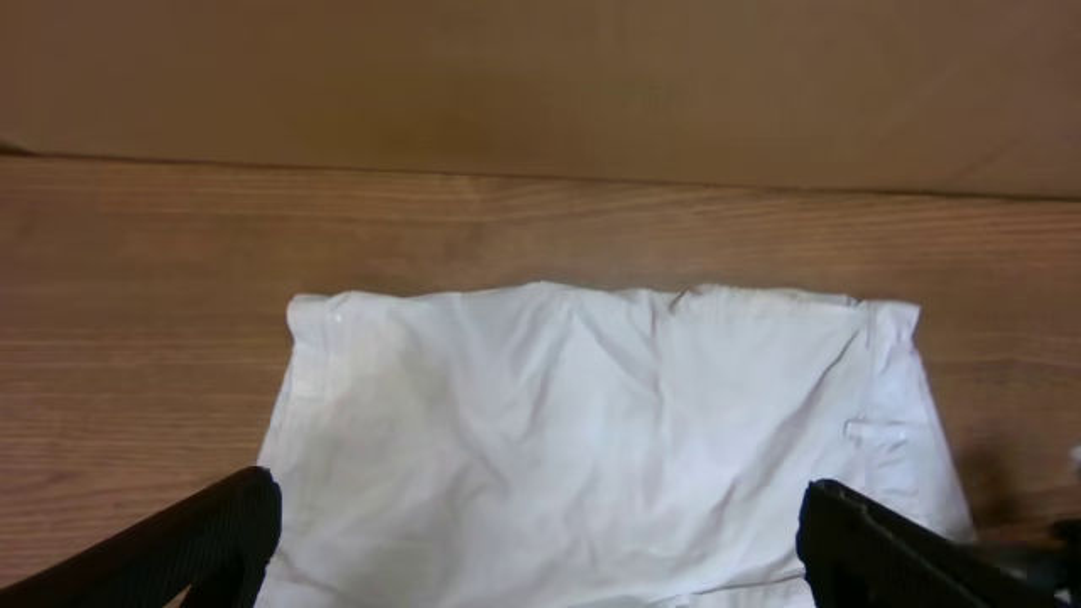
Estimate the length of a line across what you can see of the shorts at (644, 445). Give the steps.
True span ≈ 54.4 cm
Edges: (262, 445), (946, 445)
Span in pixels = 946 - 262 = 684 px
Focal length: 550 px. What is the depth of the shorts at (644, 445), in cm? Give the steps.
Distance from the camera = focal length * true span / span in pixels = 550 * 54.4 / 684 = 43.7 cm
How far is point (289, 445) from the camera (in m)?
0.41
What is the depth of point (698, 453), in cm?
43.1
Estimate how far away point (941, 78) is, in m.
0.35
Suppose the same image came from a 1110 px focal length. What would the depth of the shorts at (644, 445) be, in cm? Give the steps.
Distance from the camera = focal length * true span / span in pixels = 1110 * 54.4 / 684 = 88.3 cm
